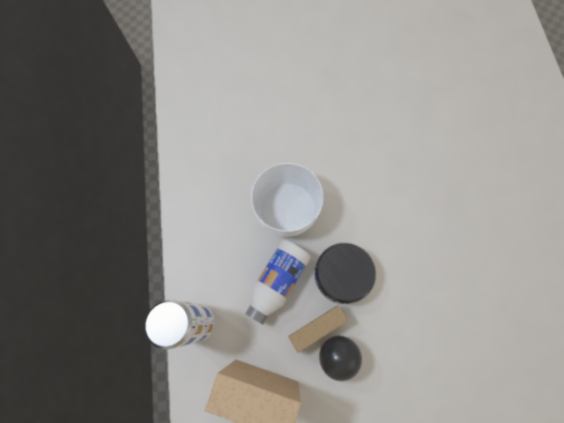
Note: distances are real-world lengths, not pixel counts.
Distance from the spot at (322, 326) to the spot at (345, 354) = 4.8 cm
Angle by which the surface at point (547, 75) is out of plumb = 90 degrees
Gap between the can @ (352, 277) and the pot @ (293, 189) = 3.9 cm
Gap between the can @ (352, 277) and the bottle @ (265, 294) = 1.0 cm
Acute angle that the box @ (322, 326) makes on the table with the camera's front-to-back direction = 64 degrees
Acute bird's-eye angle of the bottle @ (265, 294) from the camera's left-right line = 59 degrees
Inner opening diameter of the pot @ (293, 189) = 9.9 cm
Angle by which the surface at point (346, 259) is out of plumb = 90 degrees
